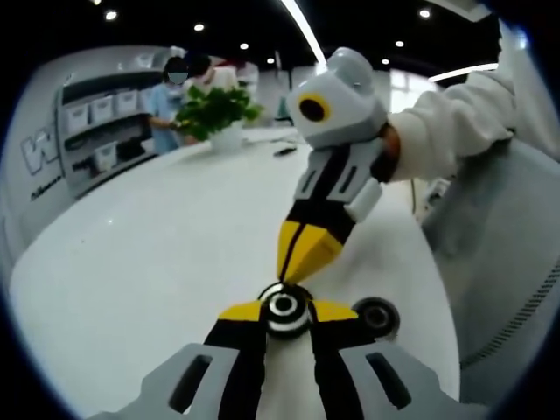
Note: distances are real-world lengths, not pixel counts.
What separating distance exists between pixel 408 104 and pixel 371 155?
210.98 inches

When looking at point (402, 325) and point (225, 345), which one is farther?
point (402, 325)

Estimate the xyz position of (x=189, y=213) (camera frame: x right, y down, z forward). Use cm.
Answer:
(-16.2, -0.4, 29.0)

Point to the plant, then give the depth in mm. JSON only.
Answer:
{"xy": [214, 109], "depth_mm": 585}

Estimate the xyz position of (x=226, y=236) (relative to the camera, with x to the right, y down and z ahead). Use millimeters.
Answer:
(-75, 27, 232)

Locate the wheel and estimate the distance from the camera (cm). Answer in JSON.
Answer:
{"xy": [284, 312], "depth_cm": 11.8}

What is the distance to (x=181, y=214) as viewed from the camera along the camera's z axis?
285mm

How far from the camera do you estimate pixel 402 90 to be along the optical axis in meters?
3.278

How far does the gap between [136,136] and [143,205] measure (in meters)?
2.448

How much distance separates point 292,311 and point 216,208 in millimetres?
229

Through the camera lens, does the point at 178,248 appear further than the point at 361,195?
Yes

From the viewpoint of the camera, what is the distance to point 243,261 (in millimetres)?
194

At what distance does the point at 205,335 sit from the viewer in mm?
117

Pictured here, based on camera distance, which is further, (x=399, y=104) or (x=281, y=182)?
(x=399, y=104)

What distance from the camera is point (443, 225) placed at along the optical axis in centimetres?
19.7

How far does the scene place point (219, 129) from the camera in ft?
2.078

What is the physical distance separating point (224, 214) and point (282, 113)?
1900 mm

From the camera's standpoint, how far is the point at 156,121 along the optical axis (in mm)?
1118

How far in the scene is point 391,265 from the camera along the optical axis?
174 millimetres
